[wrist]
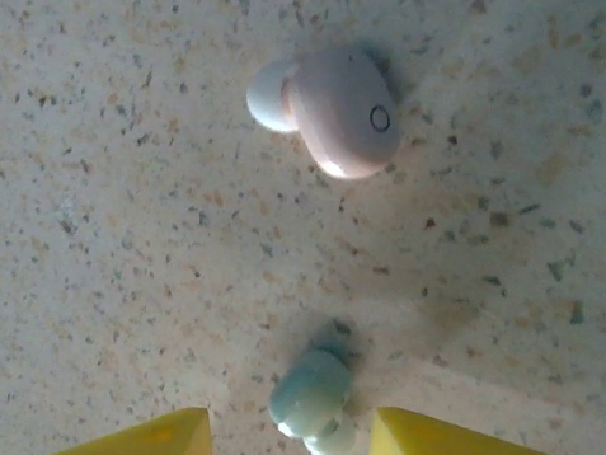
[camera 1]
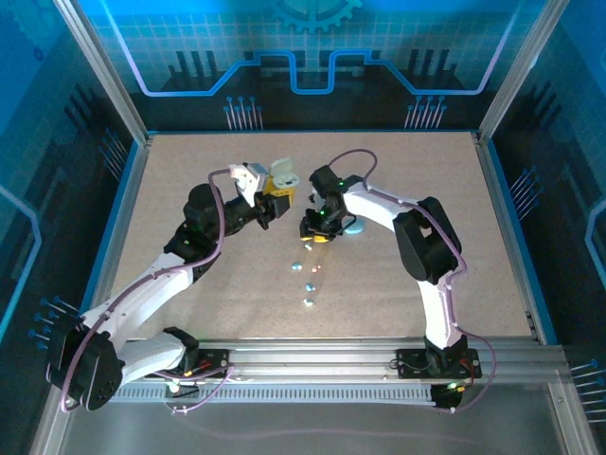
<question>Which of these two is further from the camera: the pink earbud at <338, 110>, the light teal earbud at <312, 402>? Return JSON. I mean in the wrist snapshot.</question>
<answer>{"value": "light teal earbud"}</answer>
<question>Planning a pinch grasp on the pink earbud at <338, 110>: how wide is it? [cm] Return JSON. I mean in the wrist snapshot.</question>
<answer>{"value_cm": 1.6}</answer>
